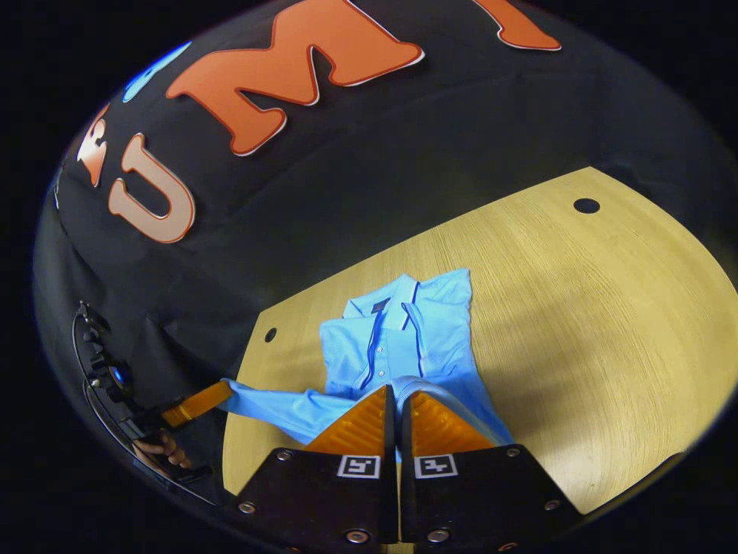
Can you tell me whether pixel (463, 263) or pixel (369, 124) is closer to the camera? pixel (369, 124)
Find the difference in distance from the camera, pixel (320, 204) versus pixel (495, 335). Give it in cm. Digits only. 17.0
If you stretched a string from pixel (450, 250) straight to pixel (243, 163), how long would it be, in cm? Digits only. 42.4
